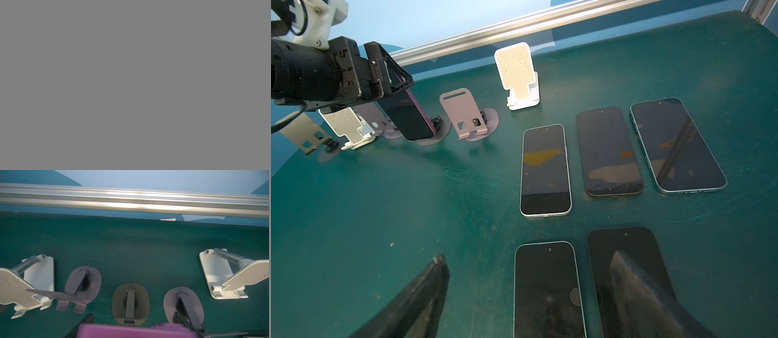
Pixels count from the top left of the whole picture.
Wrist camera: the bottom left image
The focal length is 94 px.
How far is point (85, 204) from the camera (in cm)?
20.8
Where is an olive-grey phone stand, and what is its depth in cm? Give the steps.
Position in the image: (120, 301)
Opposite edges: (112, 304), (149, 304)
Span in the image = 149 - 112 = 37 px
Physical span ≈ 8.2 cm
Distance from the camera = focal length * physical span / span in the image = 94 * 8.2 / 37 = 20.8 cm
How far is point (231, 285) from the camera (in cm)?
18.3
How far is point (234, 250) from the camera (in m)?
0.252
